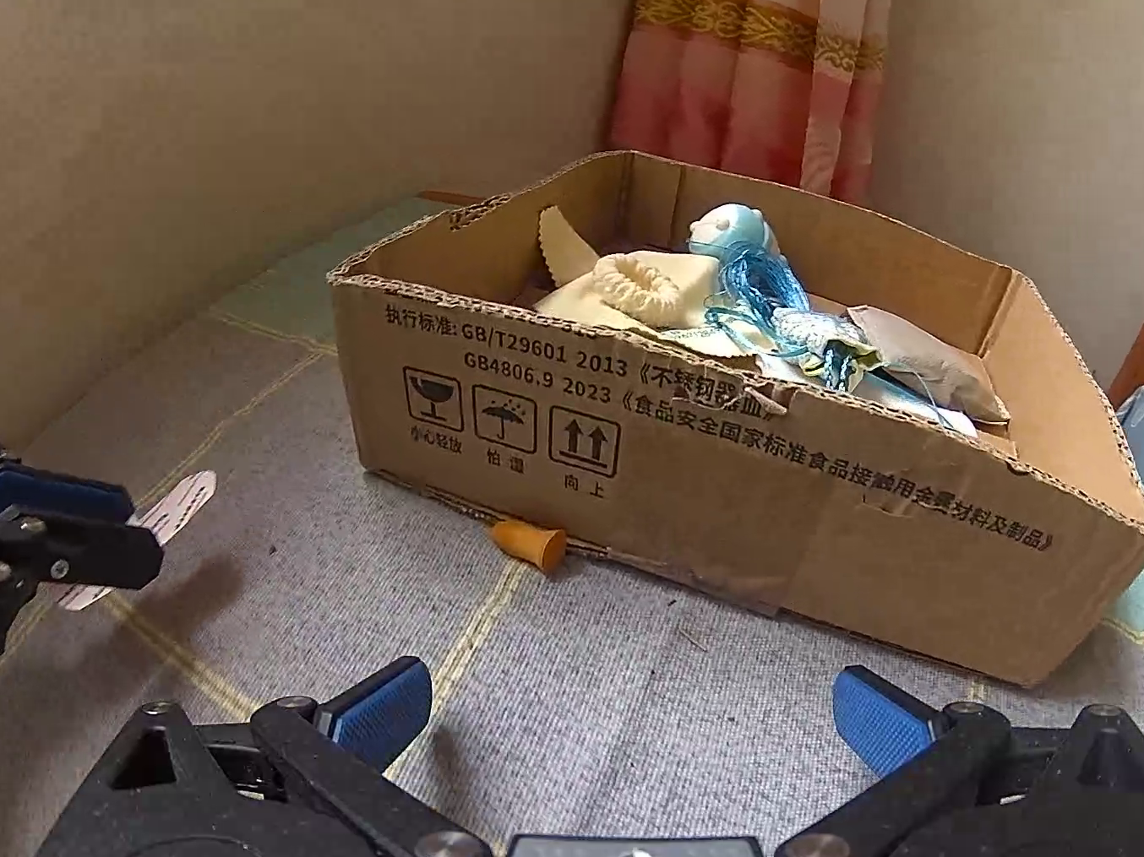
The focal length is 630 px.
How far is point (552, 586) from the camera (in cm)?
19.0
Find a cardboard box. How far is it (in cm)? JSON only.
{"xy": [741, 483], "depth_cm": 16.1}
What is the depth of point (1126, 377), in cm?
85.4
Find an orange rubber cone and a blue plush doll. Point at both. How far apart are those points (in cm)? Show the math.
Orange rubber cone: pixel (531, 544), depth ≈ 18.8 cm
Blue plush doll: pixel (737, 234), depth ≈ 29.8 cm
Offset in the image plane ≈ 17.6 cm
Depth offset = 29.8 - 18.8 = 11.0 cm
Total distance = √(offset in the image plane² + depth offset²) = √(17.6² + 11.0²) = 20.8 cm
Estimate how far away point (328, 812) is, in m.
0.064
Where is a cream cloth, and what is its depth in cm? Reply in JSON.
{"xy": [640, 289], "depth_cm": 25.3}
